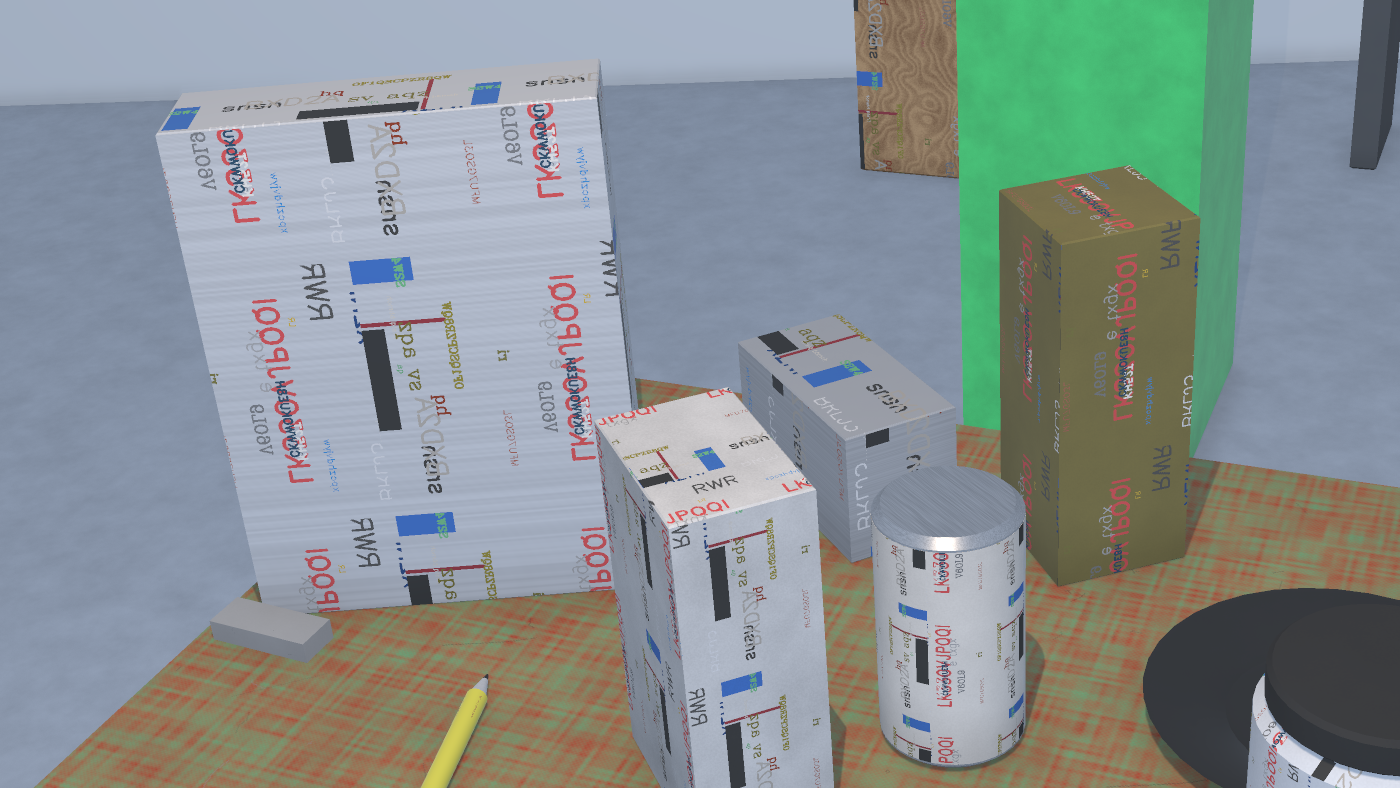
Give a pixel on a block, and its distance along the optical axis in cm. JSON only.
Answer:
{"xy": [272, 629], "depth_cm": 97.8}

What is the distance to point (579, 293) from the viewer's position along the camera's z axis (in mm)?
922

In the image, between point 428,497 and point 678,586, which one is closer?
point 678,586

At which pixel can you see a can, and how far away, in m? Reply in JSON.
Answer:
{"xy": [950, 614], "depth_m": 0.815}

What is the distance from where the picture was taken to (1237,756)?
32.96 inches

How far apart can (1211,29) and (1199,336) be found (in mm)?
382

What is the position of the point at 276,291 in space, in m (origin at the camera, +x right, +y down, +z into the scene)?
(-0.202, -0.049, 0.919)

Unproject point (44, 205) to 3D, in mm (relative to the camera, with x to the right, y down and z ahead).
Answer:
(-1160, -334, 3418)

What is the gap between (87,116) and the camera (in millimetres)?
3822

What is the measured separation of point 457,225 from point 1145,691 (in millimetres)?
382

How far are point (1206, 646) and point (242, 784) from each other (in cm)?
45.2

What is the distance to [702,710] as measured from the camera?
781mm

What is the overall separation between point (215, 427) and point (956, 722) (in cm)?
195.8

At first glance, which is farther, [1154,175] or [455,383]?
[1154,175]

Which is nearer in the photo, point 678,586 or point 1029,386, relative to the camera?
point 678,586

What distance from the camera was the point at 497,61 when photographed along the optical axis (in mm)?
3740

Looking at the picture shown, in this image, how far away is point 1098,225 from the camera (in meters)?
0.898

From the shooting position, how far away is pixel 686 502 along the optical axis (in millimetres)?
751

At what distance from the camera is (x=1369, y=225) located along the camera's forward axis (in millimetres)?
2907
